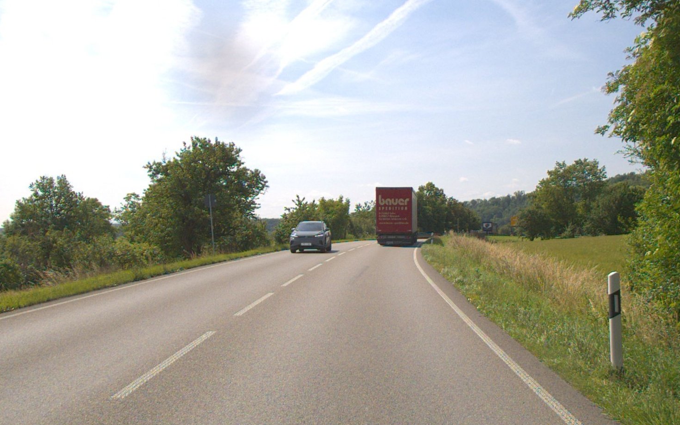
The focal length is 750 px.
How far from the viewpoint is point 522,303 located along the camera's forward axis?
1259 cm

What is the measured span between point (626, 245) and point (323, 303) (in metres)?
7.73

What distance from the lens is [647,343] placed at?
8.63 meters

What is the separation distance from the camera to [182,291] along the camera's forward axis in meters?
16.8

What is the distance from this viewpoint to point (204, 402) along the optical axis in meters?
6.28

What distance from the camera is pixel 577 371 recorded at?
7.57 m

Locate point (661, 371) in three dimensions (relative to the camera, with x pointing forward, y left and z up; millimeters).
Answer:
(7157, -3113, -1469)

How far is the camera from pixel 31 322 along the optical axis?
11.5 m

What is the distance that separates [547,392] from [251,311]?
6897mm

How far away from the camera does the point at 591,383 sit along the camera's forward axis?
22.8 ft

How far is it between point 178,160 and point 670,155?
39321 mm

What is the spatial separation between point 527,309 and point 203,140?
36.8 m

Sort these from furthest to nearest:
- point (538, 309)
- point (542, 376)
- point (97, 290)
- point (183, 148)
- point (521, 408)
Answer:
point (183, 148)
point (97, 290)
point (538, 309)
point (542, 376)
point (521, 408)

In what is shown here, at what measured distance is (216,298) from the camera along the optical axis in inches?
596

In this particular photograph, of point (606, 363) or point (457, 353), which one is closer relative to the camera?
point (606, 363)

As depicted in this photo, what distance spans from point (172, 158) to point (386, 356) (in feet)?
134

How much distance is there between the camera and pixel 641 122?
992cm

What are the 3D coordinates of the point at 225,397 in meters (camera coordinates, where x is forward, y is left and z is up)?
(6.54, 1.00, -1.54)

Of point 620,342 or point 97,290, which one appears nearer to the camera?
point 620,342

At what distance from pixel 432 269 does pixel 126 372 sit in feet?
59.3

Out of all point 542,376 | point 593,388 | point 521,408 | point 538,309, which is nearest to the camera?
point 521,408

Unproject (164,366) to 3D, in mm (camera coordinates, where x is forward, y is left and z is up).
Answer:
(7951, 1847, -1550)

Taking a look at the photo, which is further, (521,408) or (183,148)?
(183,148)
